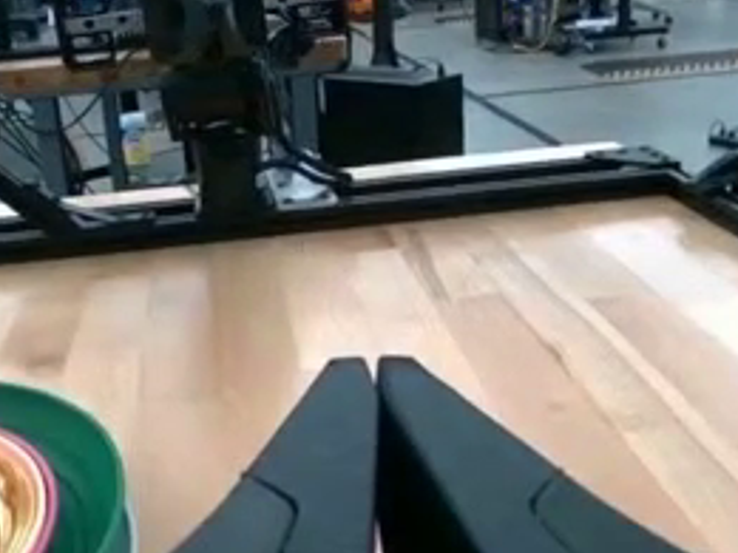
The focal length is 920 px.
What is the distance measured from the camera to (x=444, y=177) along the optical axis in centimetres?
82.5

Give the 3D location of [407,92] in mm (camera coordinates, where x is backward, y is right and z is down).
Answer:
(-2440, 94, -486)

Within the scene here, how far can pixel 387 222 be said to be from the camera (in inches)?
30.26

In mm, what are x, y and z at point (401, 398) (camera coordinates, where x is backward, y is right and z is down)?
(-95, 3, 12)

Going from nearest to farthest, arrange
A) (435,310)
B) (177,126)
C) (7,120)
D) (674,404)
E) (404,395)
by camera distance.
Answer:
1. (404,395)
2. (674,404)
3. (435,310)
4. (177,126)
5. (7,120)

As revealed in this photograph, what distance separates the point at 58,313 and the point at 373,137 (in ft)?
6.192

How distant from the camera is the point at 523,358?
0.533 meters

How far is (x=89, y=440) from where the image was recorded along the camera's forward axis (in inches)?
15.45

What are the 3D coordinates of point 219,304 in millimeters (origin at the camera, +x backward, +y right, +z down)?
(-623, -102, 19)

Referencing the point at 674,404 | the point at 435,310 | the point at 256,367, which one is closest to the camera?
the point at 674,404

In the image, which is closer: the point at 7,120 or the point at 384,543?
the point at 384,543

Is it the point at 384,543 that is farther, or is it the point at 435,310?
the point at 435,310

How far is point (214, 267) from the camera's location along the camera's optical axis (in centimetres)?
68.7

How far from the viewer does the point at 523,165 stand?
2.764ft

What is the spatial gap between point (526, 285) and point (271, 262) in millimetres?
190

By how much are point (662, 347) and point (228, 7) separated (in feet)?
1.060

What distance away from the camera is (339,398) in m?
0.094

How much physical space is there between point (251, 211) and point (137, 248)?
0.097m

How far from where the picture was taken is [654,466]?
0.431 meters

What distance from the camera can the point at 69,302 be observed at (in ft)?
2.096

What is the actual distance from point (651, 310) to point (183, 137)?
37.3cm

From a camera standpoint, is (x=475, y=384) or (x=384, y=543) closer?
(x=384, y=543)

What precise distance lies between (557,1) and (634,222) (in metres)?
4.629
